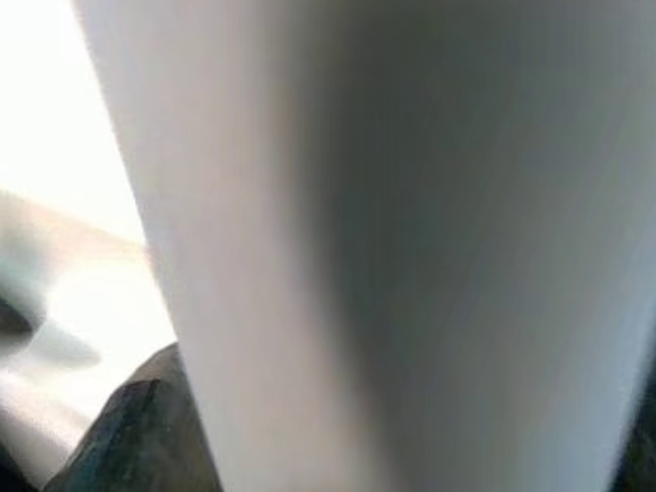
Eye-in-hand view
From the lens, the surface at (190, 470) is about 6.4 centimetres away.
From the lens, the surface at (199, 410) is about 6.5 centimetres away.
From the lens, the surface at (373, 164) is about 5.1 centimetres away.
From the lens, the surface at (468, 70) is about 5.0 centimetres away.
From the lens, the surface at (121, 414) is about 6.7 centimetres away.
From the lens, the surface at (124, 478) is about 6.0 centimetres away.
